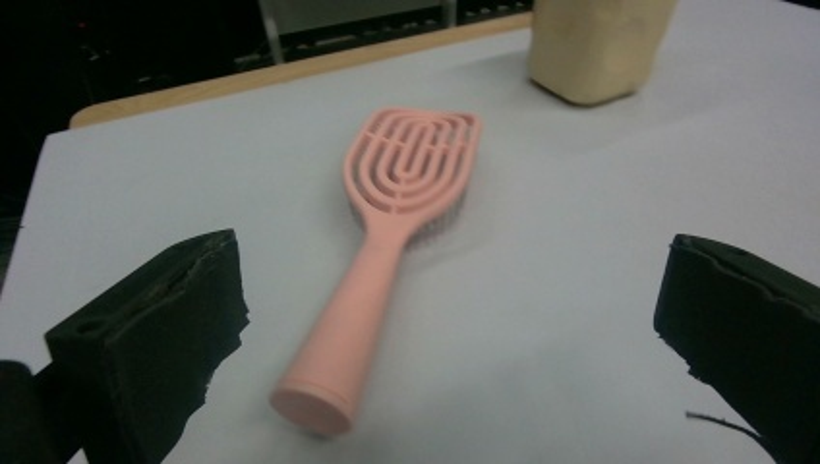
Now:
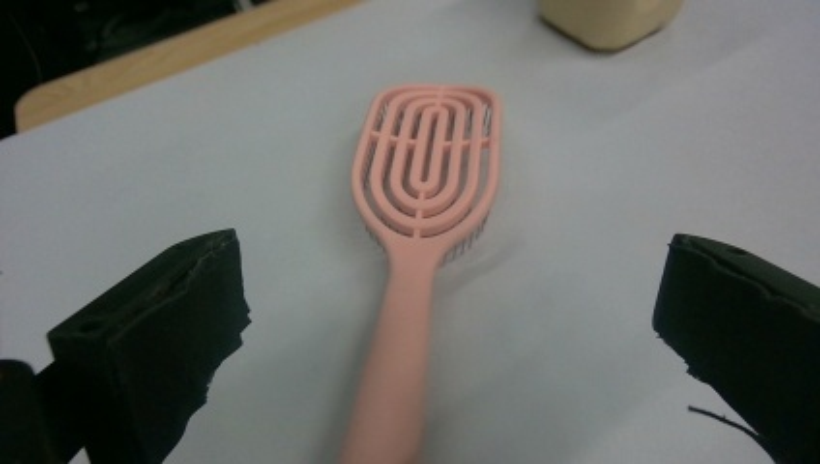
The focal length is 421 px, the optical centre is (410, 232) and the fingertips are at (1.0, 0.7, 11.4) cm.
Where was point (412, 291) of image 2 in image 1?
[380, 252]
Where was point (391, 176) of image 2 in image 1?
[379, 167]
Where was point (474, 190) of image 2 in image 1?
[449, 179]
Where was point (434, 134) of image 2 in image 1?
[421, 140]
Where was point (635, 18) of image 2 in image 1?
[606, 76]
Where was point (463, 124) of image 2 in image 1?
[447, 135]
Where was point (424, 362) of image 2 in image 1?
[381, 315]
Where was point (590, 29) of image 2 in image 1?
[569, 87]
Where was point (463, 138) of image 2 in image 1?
[445, 144]
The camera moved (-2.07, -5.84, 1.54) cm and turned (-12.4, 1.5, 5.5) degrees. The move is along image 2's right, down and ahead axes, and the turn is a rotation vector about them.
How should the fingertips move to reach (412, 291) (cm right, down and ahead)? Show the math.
Same point in image 1: (380, 252)
Lens distortion: small
Without the rotation = (380, 252) rotated by (12.4, -1.5, -5.5) degrees = (366, 164)
Parallax in y = 164 - 291 = -127 px
Pixels from centre = 164 - 232 = -68 px
Depth = (focal length * move down - pixels from centre * move ahead) / parallax = (421 * (-5.84) - (-68) * 1.54) / (-127) = (-2458.64 - (-104.72)) / (-127) = -2353.92 / (-127) = 18.5 cm
Right of the camera = (x - centre x) * depth / focal length = (412 - 410) * 18.5 / 421 = 0.1 cm
Down from the camera = (y - centre y) * depth / focal length = (291 - 232) * 18.5 / 421 = 2.6 cm
Offset = (right, down, depth) - fingertips = (0.1, 2.6, 18.5) - (1.0, 0.7, 11.4) = (-0.9, 1.9, 7.1) cm
Between the fingers? no
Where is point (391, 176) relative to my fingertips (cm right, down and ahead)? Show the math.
Same point in image 1: (379, 167)
Lens distortion: small
Without the rotation = (379, 167) rotated by (12.4, -1.5, -5.5) degrees = (355, 73)
Parallax in y = 73 - 176 = -103 px
Pixels from centre = 73 - 232 = -159 px
Depth = (focal length * move down - pixels from centre * move ahead) / parallax = (421 * (-5.84) - (-159) * 1.54) / (-103) = (-2458.64 - (-244.86)) / (-103) = -2213.78 / (-103) = 21.5 cm
Right of the camera = (x - centre x) * depth / focal length = (391 - 410) * 21.5 / 421 = -1.0 cm
Down from the camera = (y - centre y) * depth / focal length = (176 - 232) * 21.5 / 421 = -2.9 cm
Offset = (right, down, depth) - fingertips = (-1.0, -2.9, 21.5) - (1.0, 0.7, 11.4) = (-2.0, -3.6, 10.1) cm
Between the fingers? no
